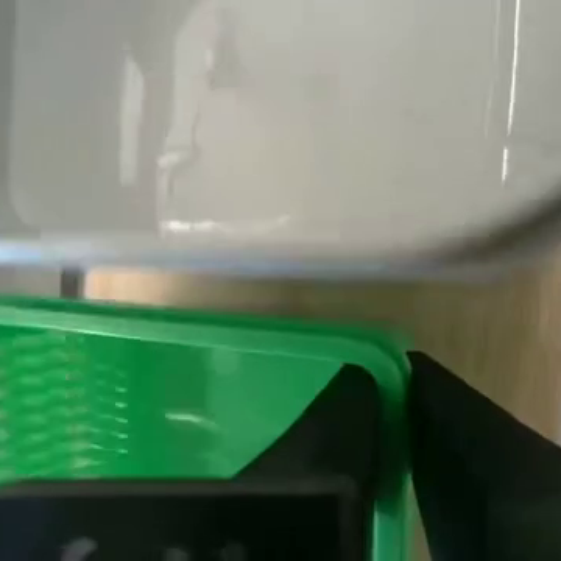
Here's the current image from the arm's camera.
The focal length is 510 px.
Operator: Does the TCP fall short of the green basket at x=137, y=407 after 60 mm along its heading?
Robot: Yes.
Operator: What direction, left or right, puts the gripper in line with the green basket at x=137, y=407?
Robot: Left.
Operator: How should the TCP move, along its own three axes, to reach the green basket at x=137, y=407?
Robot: 93 mm to the left / 60 mm down / 77 mm forward.
